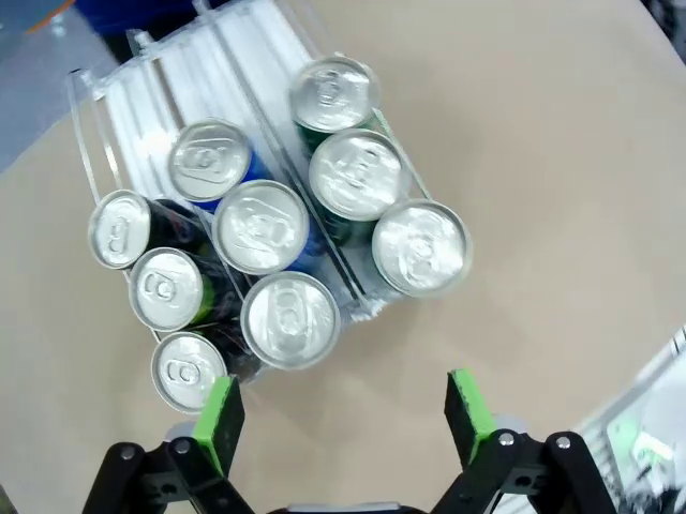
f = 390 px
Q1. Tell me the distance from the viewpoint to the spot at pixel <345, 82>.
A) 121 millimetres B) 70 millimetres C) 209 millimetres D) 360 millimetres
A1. C

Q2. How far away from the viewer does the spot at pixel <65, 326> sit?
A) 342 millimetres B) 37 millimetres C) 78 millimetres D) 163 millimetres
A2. A

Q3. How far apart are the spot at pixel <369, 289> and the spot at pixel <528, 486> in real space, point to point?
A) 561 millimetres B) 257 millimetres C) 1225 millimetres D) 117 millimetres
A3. B

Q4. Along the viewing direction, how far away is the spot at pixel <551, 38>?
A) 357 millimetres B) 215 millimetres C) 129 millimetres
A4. A

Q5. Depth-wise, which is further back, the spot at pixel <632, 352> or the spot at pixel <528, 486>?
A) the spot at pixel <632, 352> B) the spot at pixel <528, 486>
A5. A

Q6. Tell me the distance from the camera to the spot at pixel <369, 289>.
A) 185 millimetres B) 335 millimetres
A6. B

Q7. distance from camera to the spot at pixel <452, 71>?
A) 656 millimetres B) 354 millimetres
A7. B

